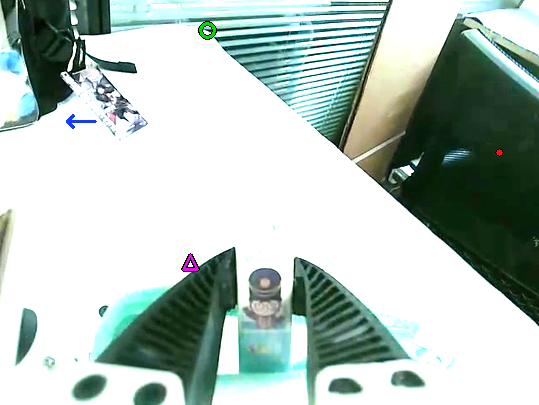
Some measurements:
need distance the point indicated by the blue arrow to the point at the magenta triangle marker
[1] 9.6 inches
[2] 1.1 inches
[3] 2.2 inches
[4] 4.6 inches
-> [1] 9.6 inches
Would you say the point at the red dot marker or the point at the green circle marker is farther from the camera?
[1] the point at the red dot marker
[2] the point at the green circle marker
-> [2] the point at the green circle marker
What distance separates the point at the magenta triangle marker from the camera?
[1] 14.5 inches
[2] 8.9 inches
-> [1] 14.5 inches
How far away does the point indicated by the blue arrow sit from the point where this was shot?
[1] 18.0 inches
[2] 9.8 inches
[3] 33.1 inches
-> [1] 18.0 inches
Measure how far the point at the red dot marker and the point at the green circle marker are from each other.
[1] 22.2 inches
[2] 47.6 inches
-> [1] 22.2 inches
